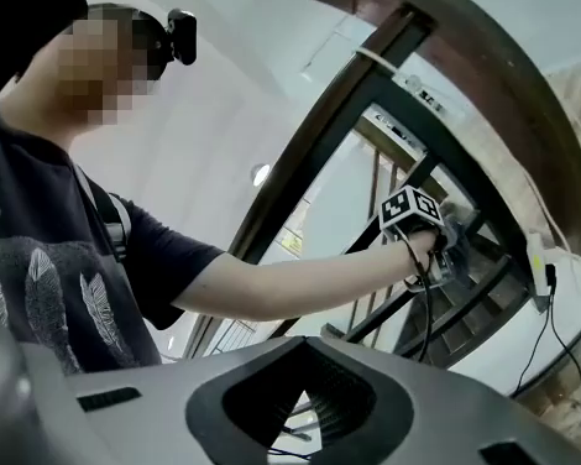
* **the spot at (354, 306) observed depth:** 2.0 m
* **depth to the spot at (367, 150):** 1.5 m
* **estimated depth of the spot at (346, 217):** 1.7 m
